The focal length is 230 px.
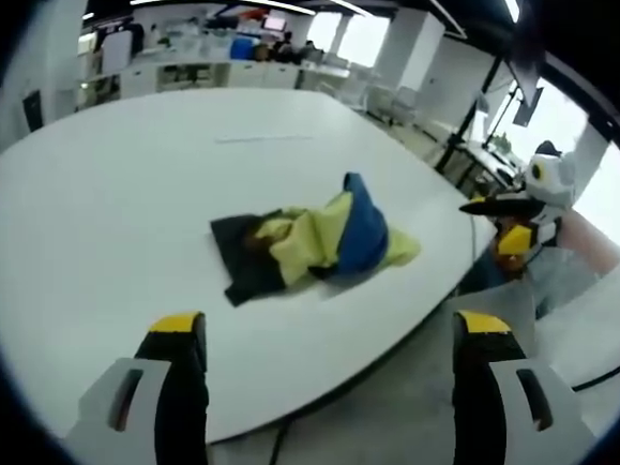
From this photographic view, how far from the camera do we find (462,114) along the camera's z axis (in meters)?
3.470

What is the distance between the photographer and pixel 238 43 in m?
1.690

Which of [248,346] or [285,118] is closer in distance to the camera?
[248,346]

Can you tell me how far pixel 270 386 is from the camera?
0.211m

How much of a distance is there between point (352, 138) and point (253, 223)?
0.577 meters

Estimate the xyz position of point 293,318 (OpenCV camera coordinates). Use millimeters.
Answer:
(-22, 111, 278)

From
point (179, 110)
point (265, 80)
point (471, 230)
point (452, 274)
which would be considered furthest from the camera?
point (265, 80)

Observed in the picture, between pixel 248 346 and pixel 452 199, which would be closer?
pixel 248 346

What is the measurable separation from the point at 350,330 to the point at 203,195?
0.335 meters

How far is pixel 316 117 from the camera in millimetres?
826

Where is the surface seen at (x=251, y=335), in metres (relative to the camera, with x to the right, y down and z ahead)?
(-0.072, 0.124, 0.248)

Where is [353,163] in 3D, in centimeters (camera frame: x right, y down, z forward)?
(12.3, -19.5, 61.4)

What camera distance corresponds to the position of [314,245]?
0.306 m

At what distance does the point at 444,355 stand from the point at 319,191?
39.8 centimetres

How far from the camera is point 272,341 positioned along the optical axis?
0.250 m

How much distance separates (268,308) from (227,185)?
0.845 ft

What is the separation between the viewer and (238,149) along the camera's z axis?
0.519m

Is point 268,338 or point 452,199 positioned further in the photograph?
point 452,199

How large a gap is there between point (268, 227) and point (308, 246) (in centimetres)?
6.8

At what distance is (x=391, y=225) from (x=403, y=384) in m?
0.315

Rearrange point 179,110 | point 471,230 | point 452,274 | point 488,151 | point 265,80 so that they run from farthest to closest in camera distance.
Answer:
point 265,80 → point 488,151 → point 179,110 → point 471,230 → point 452,274

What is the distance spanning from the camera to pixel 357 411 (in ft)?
0.737

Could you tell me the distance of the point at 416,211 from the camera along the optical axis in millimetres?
525
